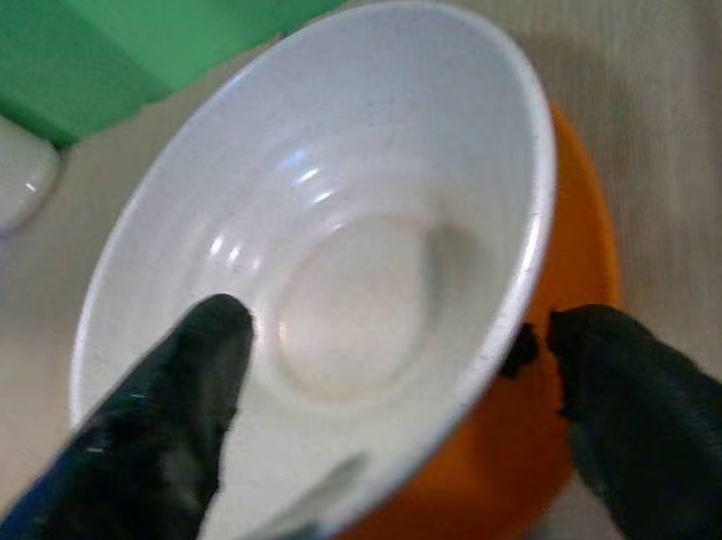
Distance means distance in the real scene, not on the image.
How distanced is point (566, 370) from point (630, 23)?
0.15 meters

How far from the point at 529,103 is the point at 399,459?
77 millimetres

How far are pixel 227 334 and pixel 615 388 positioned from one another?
67 millimetres

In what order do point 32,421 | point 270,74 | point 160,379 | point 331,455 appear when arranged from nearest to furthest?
point 160,379 < point 331,455 < point 270,74 < point 32,421

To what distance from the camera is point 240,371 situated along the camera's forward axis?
96 millimetres

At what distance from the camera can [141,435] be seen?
65 mm

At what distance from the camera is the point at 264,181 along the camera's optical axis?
196 mm

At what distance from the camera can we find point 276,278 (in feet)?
0.65

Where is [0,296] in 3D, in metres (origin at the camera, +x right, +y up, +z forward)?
(-0.313, -0.023, 0.418)

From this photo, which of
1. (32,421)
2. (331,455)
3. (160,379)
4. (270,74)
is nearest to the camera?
(160,379)

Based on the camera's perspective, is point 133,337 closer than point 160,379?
No

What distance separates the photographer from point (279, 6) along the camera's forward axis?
0.975 feet

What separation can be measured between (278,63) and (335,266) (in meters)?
0.08

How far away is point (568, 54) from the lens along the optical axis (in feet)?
0.59

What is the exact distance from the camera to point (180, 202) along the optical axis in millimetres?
192

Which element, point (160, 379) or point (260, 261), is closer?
point (160, 379)

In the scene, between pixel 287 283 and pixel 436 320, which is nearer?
pixel 436 320

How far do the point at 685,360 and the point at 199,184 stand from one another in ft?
0.56

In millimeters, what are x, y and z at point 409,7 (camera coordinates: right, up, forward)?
(14, 77, 140)

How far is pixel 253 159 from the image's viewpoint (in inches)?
7.62

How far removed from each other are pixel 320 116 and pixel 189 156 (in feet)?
0.18

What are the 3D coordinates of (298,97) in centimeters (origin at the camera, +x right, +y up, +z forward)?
(-2.3, 6.5, 18.2)

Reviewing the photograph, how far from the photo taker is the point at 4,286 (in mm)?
423
